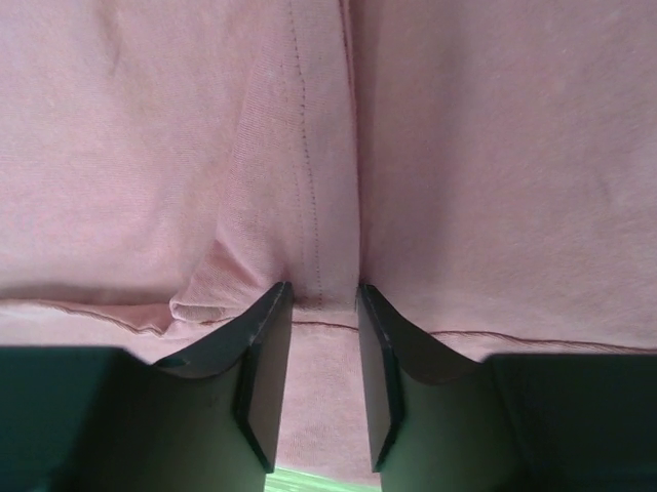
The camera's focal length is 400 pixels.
Q: Which of the spot at (290,384) or the spot at (602,296) is the shorter distance from the camera?
A: The spot at (602,296).
Q: If you measured from the camera, would the spot at (240,363) or the spot at (285,40) be closer?
A: The spot at (240,363).
Q: i need the depth for the spot at (196,441)
A: 2.2 inches.
